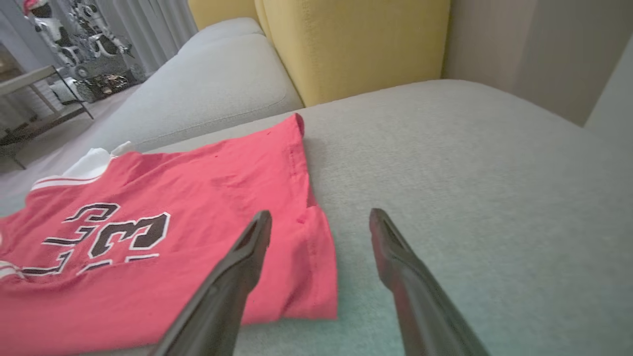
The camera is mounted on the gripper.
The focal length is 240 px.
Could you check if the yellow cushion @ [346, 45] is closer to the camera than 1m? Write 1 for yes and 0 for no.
1
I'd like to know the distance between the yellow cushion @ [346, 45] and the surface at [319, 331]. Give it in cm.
48.3cm
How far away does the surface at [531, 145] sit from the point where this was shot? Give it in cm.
24.1cm
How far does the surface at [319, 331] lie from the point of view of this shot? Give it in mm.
151mm
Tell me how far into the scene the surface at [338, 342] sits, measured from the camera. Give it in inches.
5.7in
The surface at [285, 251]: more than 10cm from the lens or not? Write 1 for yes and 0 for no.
1
